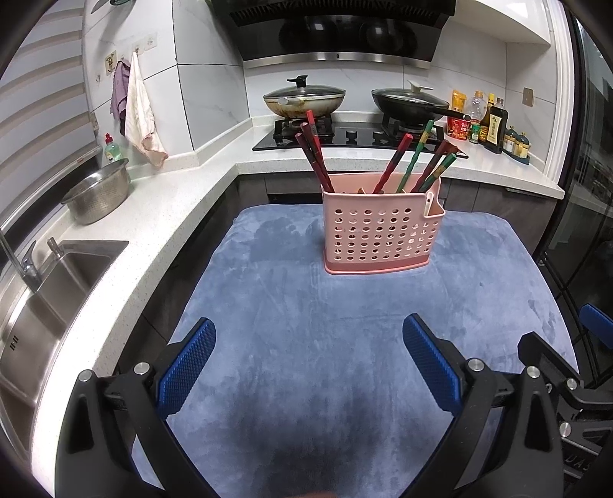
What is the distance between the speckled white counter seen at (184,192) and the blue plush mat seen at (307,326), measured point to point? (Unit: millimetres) 461 millimetres
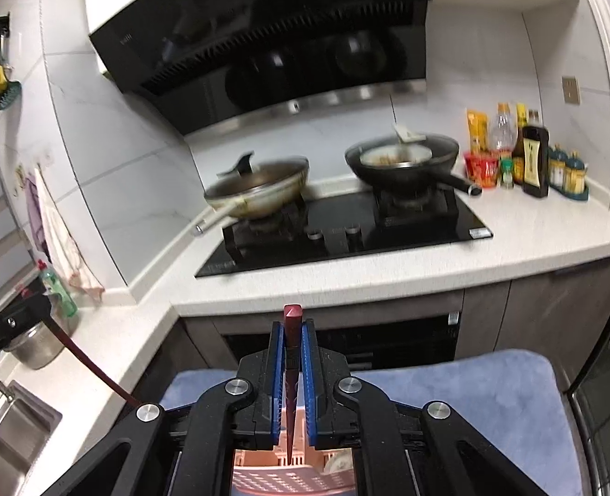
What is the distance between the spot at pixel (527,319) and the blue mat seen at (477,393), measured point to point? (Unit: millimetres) 382 millimetres
